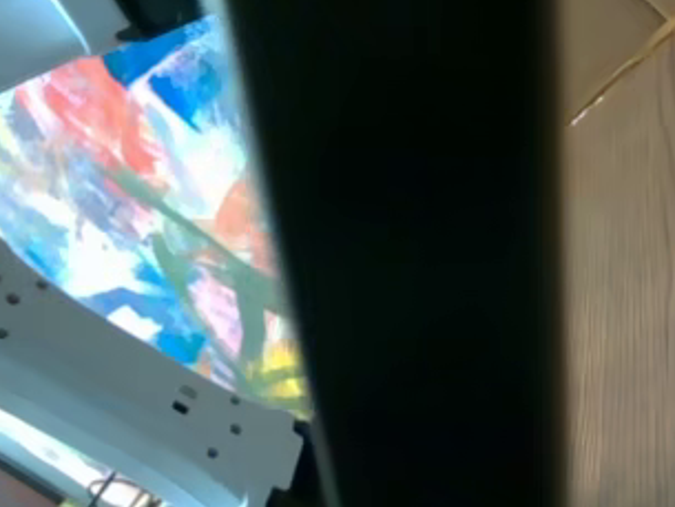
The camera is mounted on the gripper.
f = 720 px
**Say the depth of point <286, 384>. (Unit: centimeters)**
About 131.5 cm

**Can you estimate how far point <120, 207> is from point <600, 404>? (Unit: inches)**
About 34.1 in

